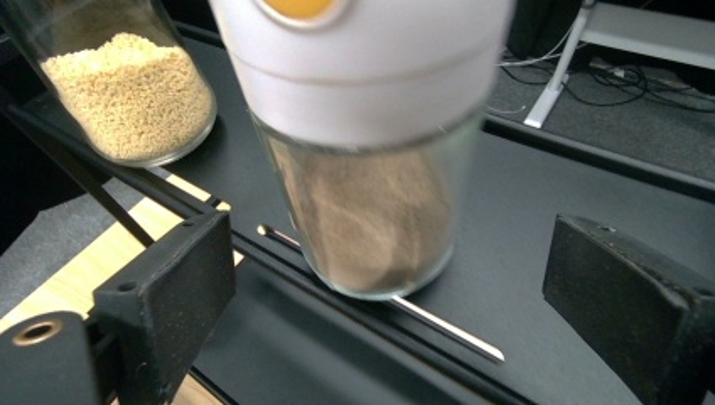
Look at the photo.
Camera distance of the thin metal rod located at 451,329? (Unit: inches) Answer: The depth is 5.3 inches.
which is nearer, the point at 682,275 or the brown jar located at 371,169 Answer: The point at 682,275.
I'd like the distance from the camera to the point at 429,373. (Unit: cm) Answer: 36.8 centimetres.
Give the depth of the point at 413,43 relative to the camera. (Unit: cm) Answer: The point at 413,43 sits about 7.6 centimetres away.
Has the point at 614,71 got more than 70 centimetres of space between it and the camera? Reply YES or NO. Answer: YES.
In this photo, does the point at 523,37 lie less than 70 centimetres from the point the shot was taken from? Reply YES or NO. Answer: NO.
